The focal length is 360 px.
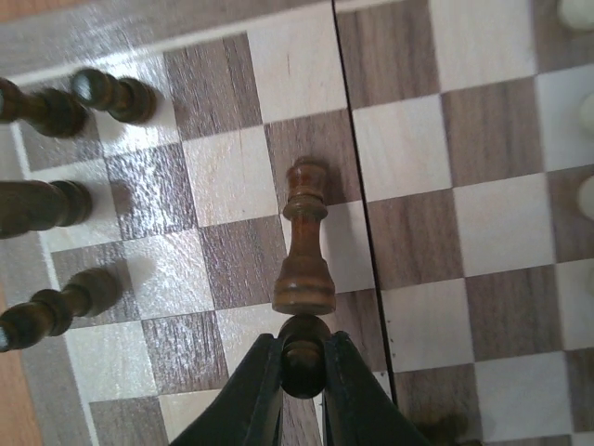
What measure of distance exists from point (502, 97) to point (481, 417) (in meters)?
0.110

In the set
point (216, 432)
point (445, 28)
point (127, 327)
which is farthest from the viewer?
point (127, 327)

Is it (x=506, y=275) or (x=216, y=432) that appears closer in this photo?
(x=216, y=432)

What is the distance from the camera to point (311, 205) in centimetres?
10.7

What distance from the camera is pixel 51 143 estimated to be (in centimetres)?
13.1

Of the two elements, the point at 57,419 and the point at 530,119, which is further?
the point at 57,419

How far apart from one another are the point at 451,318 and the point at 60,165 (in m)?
0.150

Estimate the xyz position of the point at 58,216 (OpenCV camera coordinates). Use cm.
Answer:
(-7.8, -0.2, 11.7)

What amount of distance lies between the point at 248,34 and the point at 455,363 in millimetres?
132

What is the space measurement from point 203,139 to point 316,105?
0.040m

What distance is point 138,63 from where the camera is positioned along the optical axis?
0.408 ft

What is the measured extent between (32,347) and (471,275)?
0.168m

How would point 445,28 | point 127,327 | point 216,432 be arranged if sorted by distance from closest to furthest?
point 216,432, point 445,28, point 127,327

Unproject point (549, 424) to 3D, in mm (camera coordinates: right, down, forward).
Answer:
(88, 70, 126)

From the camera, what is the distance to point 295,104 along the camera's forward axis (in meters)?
0.121

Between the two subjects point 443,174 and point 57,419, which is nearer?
point 443,174

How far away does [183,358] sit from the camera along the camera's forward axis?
5.37 inches

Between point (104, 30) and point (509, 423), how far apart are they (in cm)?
19.7

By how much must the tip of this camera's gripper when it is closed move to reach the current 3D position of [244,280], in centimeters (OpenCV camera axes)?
(-2.0, -1.3, 3.5)

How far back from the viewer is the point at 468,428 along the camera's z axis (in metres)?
0.128

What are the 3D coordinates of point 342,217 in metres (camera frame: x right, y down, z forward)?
(0.015, -0.002, 0.124)

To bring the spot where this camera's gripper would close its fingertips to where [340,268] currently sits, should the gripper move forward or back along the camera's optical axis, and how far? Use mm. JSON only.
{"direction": "forward", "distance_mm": 30}

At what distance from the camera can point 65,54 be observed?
0.127 metres

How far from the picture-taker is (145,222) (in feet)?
0.431

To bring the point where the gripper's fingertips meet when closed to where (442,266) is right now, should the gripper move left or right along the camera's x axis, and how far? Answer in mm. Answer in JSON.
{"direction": "right", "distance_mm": 48}

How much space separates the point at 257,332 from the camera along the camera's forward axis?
0.132 m

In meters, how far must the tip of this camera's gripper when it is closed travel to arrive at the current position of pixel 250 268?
0.042
